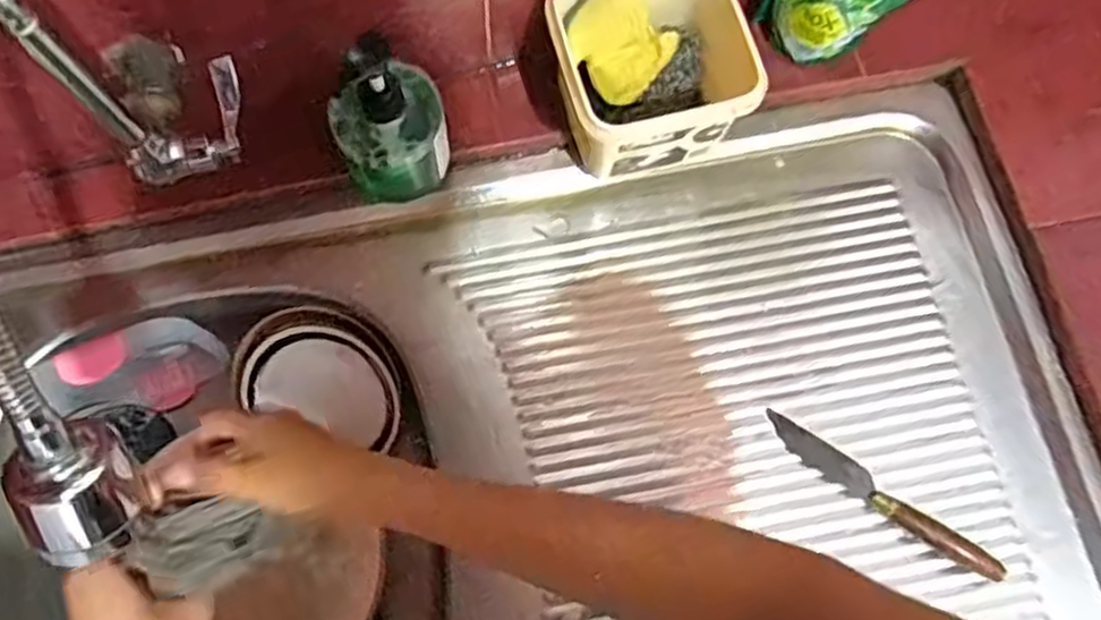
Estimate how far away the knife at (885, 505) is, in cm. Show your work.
Edge pixels: (769, 422), (1006, 579)
Real size parallel to the image plane ~ 20.2 cm
Apparent size = sqrt((1006 - 769)**2 + (579 - 422)**2) = 284 px
Focal length ~ 820 px
Depth = focal length * real size / apparent size = 820 * 20.2 / 284 = 58.3 cm
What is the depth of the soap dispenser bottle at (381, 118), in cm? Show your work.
Edge pixels: (379, 32), (379, 203)
Real size parallel to the image plane ~ 12.7 cm
Apparent size = 203 - 32 = 171 px
Depth = focal length * real size / apparent size = 820 * 12.7 / 171 = 60.9 cm
